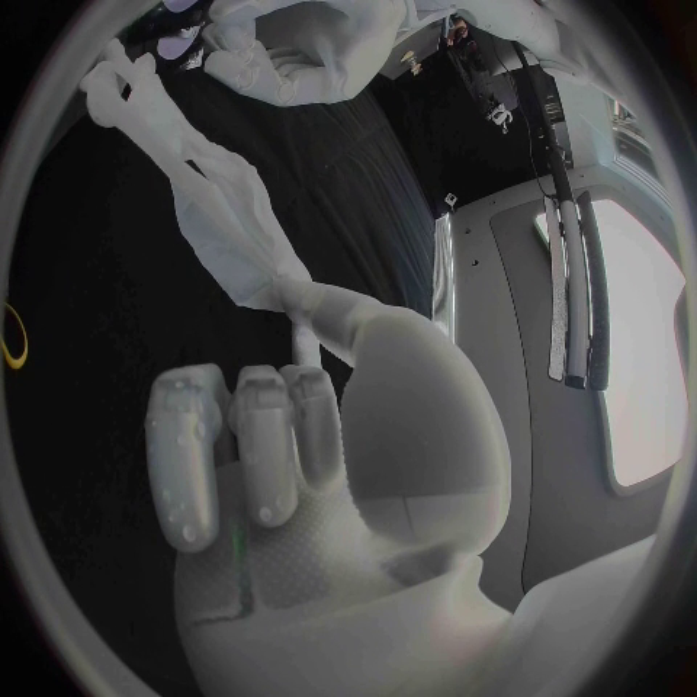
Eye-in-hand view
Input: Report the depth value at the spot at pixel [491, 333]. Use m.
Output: 1.288 metres.
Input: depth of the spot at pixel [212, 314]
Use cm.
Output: 43.2 centimetres.
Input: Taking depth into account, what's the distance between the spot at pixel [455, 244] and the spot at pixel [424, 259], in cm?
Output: 58.4 centimetres.
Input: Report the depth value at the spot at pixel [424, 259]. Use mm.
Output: 1858 millimetres.
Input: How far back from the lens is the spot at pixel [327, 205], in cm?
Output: 83.4 centimetres.
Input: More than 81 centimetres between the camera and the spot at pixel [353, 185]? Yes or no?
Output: Yes.
